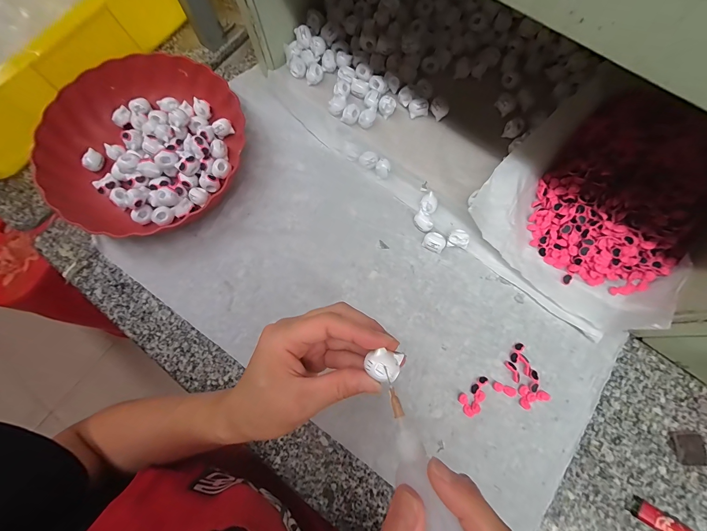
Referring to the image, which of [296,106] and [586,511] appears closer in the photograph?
[586,511]

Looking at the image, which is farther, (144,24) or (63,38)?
(144,24)

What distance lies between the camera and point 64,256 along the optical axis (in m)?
0.388

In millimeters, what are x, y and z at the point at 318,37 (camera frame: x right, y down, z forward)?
(-47, -305, 405)

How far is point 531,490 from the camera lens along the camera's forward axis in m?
0.314

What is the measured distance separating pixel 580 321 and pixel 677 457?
0.535ft

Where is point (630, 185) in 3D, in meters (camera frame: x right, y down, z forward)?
(0.311, -0.090, 0.339)

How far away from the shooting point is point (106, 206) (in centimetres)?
37.4

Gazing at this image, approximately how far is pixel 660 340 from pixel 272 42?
1.907ft

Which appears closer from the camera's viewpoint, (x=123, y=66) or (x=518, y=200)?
(x=518, y=200)

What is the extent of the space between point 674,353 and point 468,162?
0.313m

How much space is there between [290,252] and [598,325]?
1.195ft

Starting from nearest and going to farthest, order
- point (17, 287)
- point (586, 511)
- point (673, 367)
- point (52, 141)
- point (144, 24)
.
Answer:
1. point (586, 511)
2. point (673, 367)
3. point (52, 141)
4. point (144, 24)
5. point (17, 287)

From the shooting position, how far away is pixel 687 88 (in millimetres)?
155

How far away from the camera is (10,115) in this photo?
353mm

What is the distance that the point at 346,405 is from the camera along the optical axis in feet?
1.127

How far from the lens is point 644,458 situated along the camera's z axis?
0.320m

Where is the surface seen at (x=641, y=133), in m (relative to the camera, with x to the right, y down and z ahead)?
(0.331, -0.151, 0.347)

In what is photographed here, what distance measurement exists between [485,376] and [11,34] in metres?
0.681

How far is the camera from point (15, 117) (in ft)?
1.175

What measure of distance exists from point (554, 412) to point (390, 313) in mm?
206

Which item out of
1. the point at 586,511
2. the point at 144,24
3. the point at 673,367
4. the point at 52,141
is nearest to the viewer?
the point at 586,511

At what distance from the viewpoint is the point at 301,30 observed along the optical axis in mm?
401
